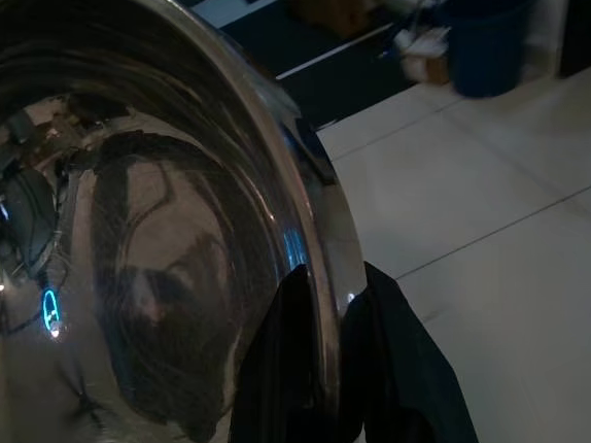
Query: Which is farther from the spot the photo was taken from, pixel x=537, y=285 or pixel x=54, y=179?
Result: Pixel x=537, y=285.
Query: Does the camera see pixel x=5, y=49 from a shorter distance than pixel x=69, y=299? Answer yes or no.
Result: Yes.
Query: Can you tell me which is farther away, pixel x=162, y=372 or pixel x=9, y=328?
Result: Pixel x=9, y=328, it's more distant.
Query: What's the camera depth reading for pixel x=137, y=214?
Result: Its depth is about 13.7 centimeters.
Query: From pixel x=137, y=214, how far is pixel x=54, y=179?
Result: They're about 4.0 centimeters apart.
